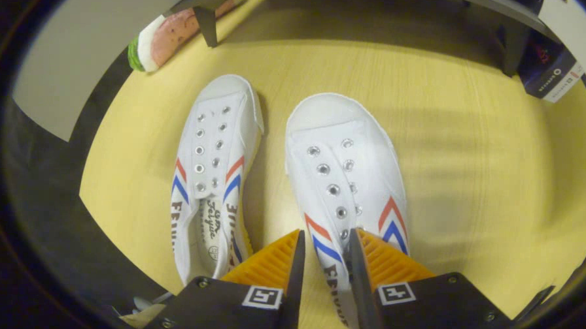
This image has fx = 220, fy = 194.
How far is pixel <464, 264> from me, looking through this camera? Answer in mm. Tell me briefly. Around 125 millimeters.
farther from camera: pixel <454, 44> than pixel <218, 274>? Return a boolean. True
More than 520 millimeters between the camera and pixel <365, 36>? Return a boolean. False
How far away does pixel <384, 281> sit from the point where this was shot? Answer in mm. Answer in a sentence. It's about 78 millimeters away.
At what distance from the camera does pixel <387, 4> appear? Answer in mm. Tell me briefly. About 244 millimeters from the camera.
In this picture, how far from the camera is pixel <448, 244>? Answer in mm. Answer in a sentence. It's roughly 137 millimeters from the lens.
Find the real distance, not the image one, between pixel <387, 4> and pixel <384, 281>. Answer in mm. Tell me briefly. Somewhere around 433 millimeters.
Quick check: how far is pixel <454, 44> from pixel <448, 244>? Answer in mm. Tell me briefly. Best guess: 297 millimeters.
